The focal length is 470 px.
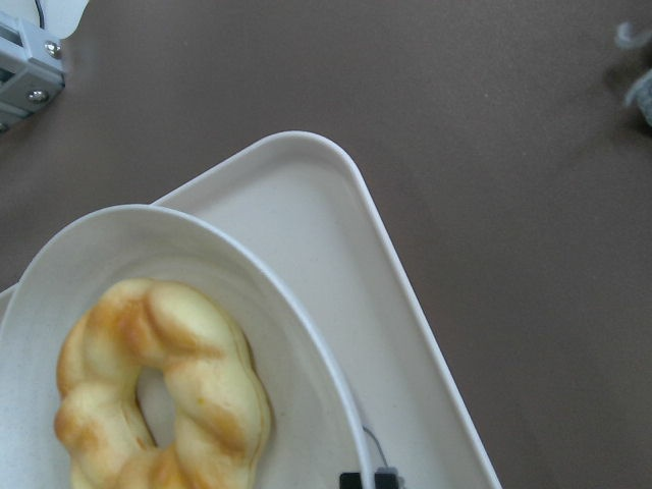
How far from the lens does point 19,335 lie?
230mm

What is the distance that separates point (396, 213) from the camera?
19.4 centimetres

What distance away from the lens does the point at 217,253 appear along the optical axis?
199 mm

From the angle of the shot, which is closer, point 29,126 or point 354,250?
point 354,250

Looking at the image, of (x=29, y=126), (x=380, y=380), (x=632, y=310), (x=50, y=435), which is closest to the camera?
(x=632, y=310)

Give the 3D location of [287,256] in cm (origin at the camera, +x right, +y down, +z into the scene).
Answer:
(-1.7, 0.6, 20.8)

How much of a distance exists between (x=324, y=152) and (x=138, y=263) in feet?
0.325

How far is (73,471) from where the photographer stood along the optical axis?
19.7 centimetres

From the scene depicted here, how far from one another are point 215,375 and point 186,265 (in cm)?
5.5

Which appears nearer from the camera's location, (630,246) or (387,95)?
(630,246)

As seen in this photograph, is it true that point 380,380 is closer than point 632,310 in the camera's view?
No

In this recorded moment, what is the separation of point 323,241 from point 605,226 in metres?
0.107

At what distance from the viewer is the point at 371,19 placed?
20.7 centimetres

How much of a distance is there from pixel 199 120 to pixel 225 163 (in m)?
0.035

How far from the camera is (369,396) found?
19.0 centimetres

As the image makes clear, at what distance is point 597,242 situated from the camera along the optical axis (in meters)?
0.168

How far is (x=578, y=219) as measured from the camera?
0.171 m

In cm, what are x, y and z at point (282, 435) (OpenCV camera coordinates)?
(-1.8, 7.8, 19.0)

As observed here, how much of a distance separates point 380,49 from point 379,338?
4.86 inches

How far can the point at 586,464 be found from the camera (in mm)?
164

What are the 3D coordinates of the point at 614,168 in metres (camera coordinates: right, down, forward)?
(0.103, -0.027, 0.168)

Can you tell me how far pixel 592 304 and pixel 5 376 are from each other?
262mm

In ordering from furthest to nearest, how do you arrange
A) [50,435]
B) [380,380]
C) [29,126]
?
1. [29,126]
2. [50,435]
3. [380,380]
